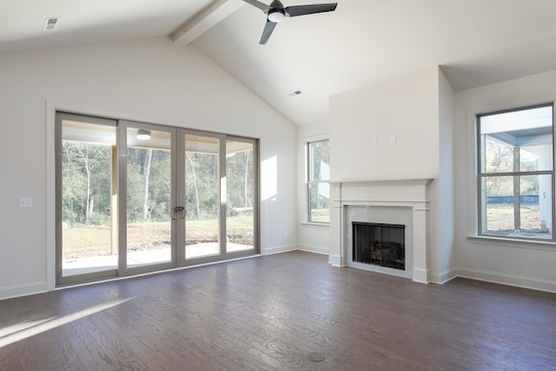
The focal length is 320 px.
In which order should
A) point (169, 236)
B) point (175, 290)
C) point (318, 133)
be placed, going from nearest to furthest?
point (175, 290), point (169, 236), point (318, 133)

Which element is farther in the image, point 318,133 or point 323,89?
point 318,133

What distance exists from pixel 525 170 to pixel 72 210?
6.30 metres

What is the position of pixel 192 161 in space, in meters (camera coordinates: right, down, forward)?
(-1.50, -0.42, 5.65)

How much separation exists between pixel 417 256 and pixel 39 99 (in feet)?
18.2

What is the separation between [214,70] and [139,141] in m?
1.97

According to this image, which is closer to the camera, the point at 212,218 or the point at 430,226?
the point at 430,226

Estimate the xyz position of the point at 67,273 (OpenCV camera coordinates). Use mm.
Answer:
(-2910, 1223, 4342)

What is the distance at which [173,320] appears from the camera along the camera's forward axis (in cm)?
317

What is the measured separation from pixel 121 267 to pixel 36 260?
3.62 feet

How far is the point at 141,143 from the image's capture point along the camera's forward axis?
503 cm

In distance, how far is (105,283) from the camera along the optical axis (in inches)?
176

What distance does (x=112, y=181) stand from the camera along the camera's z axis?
4799 millimetres

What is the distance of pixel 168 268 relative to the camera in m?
5.30

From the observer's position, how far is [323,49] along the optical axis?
4983 millimetres

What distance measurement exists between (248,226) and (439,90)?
13.3 ft

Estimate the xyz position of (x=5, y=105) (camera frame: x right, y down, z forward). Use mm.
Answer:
(-3316, -968, 3816)

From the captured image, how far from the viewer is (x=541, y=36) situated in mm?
3921

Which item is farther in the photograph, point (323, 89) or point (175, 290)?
point (323, 89)

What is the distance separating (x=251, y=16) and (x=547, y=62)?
3937 mm

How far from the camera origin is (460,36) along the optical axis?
4.15 metres

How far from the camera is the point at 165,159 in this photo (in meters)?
5.29

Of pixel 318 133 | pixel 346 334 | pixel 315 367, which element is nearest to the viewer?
pixel 315 367
